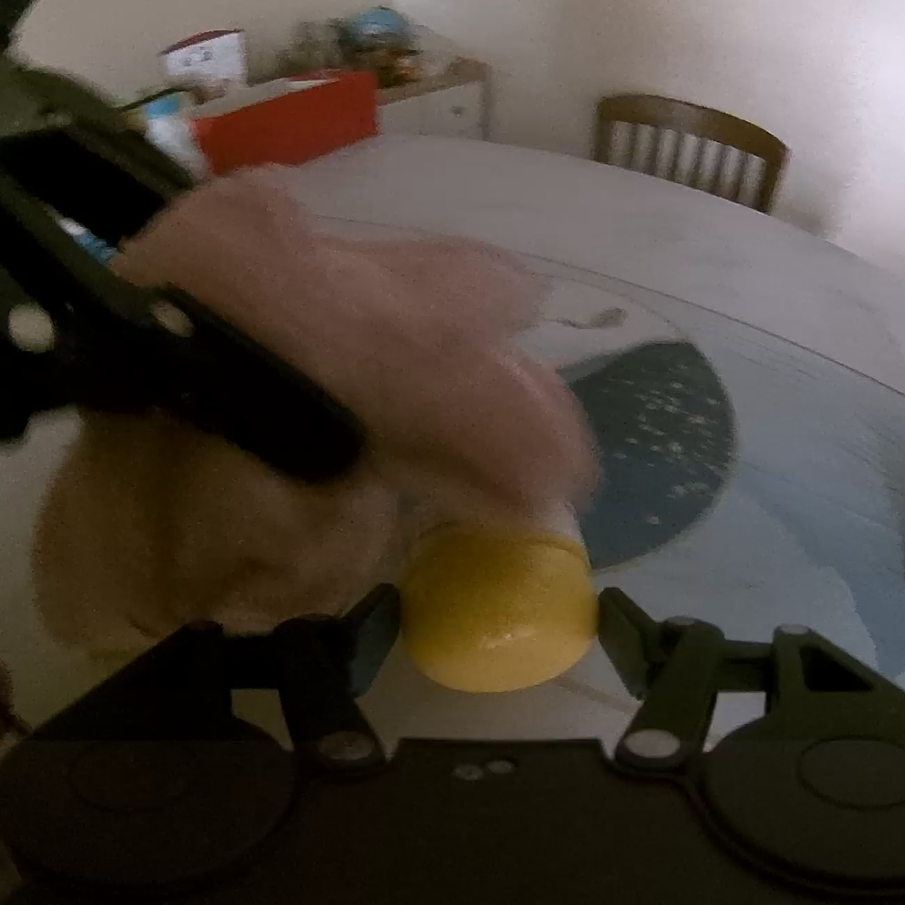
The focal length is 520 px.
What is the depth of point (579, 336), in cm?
32.2
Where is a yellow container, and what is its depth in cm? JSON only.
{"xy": [499, 613], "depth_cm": 12.3}
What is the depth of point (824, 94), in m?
0.769
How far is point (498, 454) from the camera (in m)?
0.083
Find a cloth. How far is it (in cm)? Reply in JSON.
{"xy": [374, 335], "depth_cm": 8.8}
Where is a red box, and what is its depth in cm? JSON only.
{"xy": [290, 126], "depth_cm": 52.6}
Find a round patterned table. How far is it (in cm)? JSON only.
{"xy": [757, 279], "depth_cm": 39.9}
